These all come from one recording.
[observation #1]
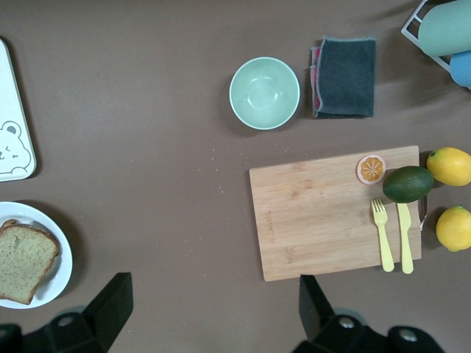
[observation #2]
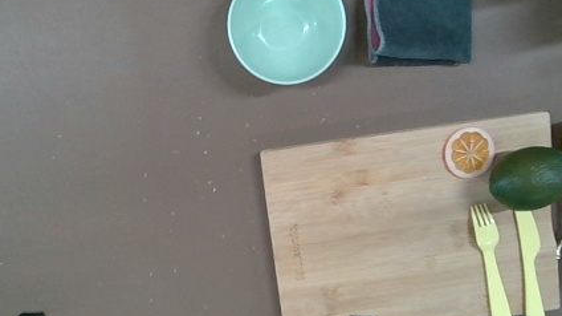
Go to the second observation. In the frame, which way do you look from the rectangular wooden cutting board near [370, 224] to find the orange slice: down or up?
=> up
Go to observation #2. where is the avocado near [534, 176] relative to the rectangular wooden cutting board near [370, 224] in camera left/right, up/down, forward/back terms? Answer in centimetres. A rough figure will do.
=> 16 right, then 6 up, then 6 back
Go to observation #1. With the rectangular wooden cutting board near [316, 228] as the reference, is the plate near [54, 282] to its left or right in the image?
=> left
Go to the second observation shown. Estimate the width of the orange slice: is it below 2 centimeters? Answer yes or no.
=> no
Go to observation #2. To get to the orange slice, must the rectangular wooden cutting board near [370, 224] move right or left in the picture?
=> right
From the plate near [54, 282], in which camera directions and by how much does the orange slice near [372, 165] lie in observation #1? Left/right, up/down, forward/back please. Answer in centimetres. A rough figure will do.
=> 63 right, then 24 up, then 3 back
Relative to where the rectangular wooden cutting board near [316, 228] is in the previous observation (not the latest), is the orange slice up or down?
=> up
